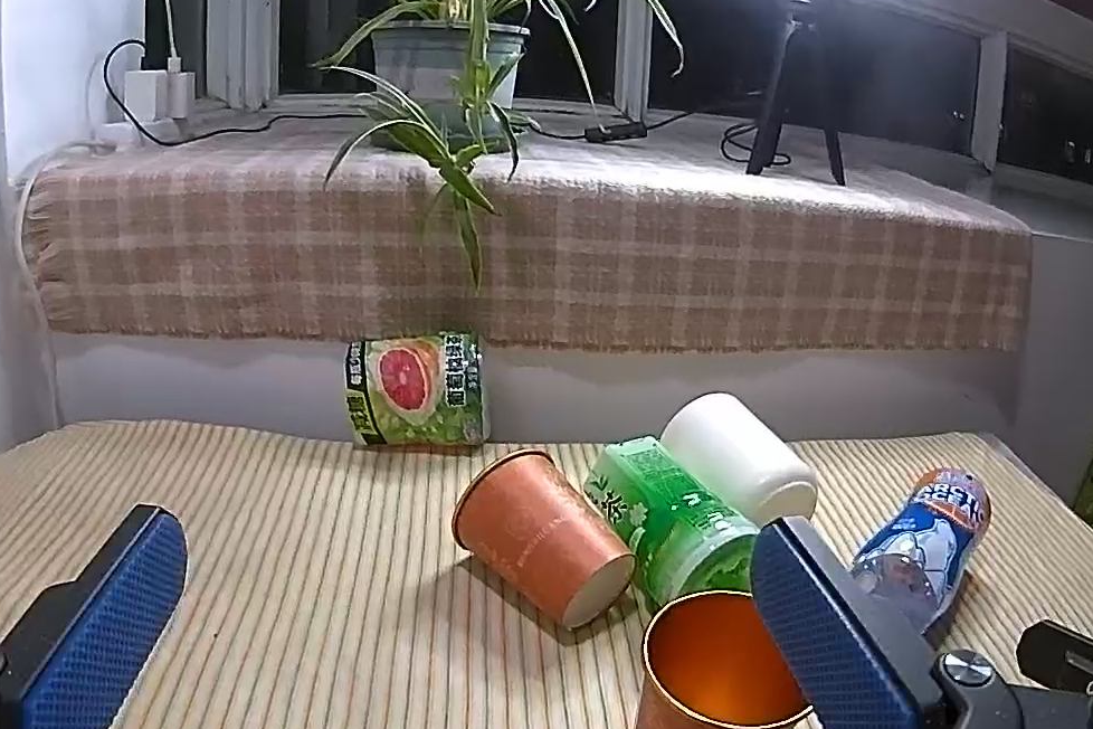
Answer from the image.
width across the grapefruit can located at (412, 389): 96 millimeters
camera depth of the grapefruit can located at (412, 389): 471 millimeters
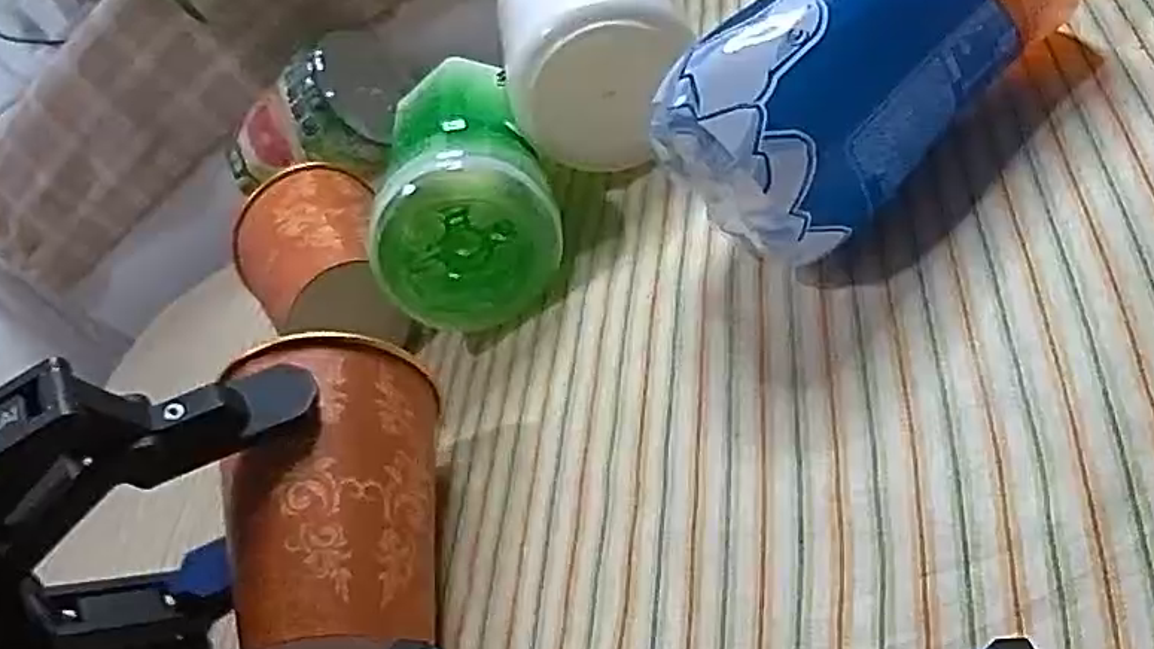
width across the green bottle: 60 millimeters
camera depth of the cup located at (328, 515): 215 millimeters
